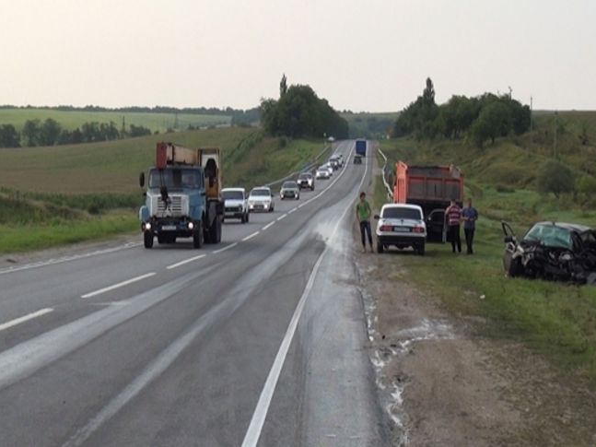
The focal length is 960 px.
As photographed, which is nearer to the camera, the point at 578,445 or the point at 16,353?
the point at 578,445

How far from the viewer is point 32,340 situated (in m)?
12.0

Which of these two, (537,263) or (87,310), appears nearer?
(87,310)

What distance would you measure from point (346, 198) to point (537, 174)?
15.1 metres

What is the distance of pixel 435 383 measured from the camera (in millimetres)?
10154

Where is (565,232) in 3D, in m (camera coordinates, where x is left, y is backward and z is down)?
(-6.27, -22.51, 0.22)

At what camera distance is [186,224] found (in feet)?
102

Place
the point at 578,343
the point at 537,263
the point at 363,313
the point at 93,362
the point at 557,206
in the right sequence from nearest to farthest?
the point at 93,362 < the point at 578,343 < the point at 363,313 < the point at 537,263 < the point at 557,206

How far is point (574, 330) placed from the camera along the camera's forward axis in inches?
561

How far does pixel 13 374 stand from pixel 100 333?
3.03 m

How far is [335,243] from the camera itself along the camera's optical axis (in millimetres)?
34107

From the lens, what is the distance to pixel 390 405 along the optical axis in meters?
9.02

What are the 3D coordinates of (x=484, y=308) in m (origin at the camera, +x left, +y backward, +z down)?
(-3.28, -16.91, 1.49)

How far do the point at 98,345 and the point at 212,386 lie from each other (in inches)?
110

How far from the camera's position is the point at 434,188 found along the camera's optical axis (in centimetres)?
3686

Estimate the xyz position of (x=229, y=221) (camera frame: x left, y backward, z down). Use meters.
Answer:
(3.63, -50.91, -0.10)

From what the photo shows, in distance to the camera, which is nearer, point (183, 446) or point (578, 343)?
point (183, 446)

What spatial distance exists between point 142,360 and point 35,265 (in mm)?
13934

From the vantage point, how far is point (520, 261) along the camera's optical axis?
2217cm

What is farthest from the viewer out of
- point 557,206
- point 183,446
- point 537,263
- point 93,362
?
point 557,206

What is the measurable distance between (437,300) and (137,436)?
11.1 m

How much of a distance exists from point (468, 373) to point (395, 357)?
1.23m

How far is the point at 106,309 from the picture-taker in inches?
606
